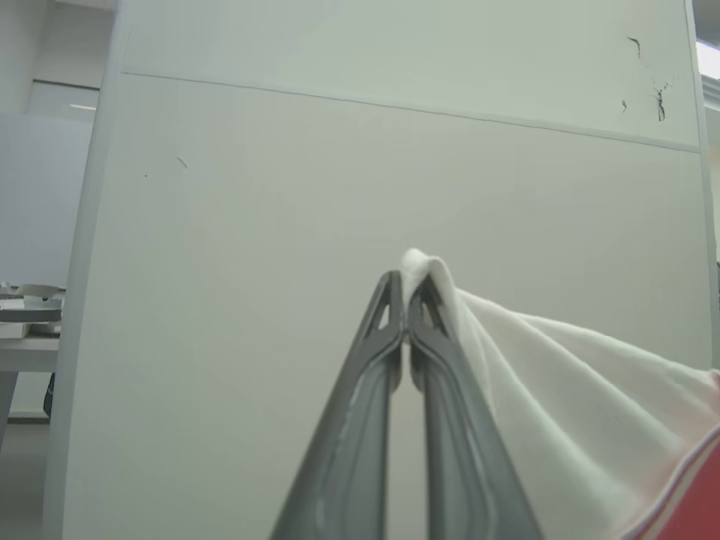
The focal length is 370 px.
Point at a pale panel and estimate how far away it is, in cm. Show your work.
Position in the image: (361, 188)
Endpoints: (71, 270), (712, 270)
Apparent size = 712 - 71 = 641 px
True size ≈ 111.7 cm
Depth = focal length · true size / apparent size = 370 · 111.7 / 641 = 64.5 cm
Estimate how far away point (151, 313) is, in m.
0.523
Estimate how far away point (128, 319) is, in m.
0.516
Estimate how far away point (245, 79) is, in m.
0.577
